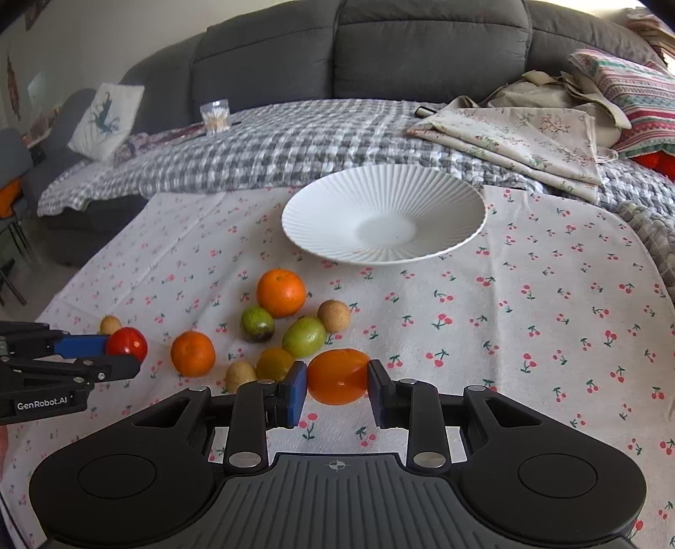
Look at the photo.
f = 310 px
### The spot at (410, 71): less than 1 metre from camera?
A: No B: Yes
B

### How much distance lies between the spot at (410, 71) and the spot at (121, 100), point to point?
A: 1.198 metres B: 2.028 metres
A

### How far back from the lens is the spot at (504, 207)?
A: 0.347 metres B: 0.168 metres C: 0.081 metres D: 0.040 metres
A

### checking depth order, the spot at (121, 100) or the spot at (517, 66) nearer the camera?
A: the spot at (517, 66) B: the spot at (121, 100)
A

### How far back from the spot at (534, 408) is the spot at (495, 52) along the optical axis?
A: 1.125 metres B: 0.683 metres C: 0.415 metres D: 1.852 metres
C

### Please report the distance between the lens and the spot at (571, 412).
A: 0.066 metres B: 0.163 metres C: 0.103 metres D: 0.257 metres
B

